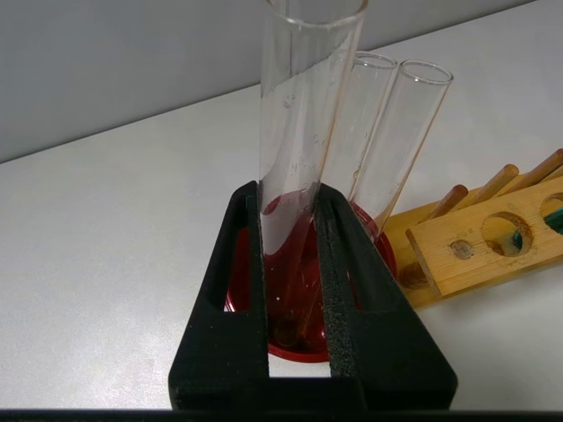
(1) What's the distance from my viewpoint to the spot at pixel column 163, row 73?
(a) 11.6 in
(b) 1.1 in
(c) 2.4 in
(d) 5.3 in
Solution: (a) 11.6 in
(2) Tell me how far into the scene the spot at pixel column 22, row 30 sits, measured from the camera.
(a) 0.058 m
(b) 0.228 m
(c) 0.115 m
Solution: (b) 0.228 m
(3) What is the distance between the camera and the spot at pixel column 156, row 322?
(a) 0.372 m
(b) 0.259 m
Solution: (b) 0.259 m
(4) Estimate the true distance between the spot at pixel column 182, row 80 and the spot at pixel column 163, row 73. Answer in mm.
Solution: 17 mm
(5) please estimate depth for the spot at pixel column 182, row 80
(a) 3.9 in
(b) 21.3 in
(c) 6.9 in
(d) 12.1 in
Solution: (d) 12.1 in
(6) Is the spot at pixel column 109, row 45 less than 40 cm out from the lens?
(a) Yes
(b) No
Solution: (a) Yes
